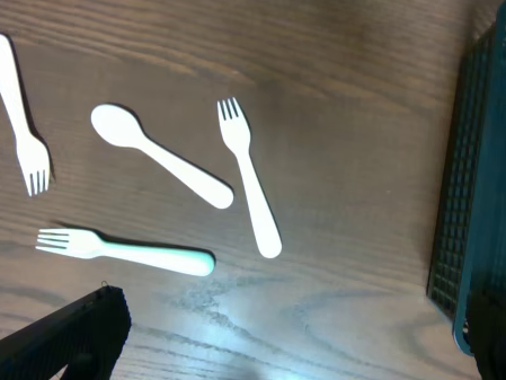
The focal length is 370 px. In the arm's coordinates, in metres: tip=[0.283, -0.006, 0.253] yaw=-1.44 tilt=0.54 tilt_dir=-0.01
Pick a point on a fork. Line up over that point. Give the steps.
Fork: pixel (34, 158)
Spot straight below the gripper: (269, 233)
Gap right in the picture ≈ -0.224 m
Gap up in the picture ≈ 0.069 m
Picture right, in the arm's axes = (cos(yaw), sin(yaw)) = (cos(-1.44), sin(-1.44)) = (0.130, -0.991)
Picture up, in the arm's axes = (-sin(yaw), cos(yaw)) = (0.991, 0.130)
Move = gap right · picture right + gap up · picture up = -0.224 · (0.130, -0.991) + 0.069 · (0.991, 0.130) = (0.039, 0.231) m
New position = tip + move = (0.283, -0.006) + (0.039, 0.231) = (0.322, 0.225) m
Length of the move = √(0.039² + 0.231²) = 0.234 m
Lined up already (within 0.02 m)? 0.234 ≥ 0.02, so no
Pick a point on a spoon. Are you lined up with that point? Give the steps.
Spoon: pixel (116, 125)
Spot straight below the gripper: (269, 233)
Gap right in the picture ≈ -0.149 m
Gap up in the picture ≈ 0.102 m
Picture right, in the arm's axes = (cos(yaw), sin(yaw)) = (cos(-1.44), sin(-1.44)) = (0.130, -0.991)
Picture up, in the arm's axes = (-sin(yaw), cos(yaw)) = (0.991, 0.130)
Move = gap right · picture right + gap up · picture up = -0.149 · (0.130, -0.991) + 0.102 · (0.991, 0.130) = (0.082, 0.161) m
New position = tip + move = (0.283, -0.006) + (0.082, 0.161) = (0.365, 0.155) m
Length of the move = √(0.082² + 0.161²) = 0.181 m
Lined up (within 0.02 m)? 0.181 ≥ 0.02, so no
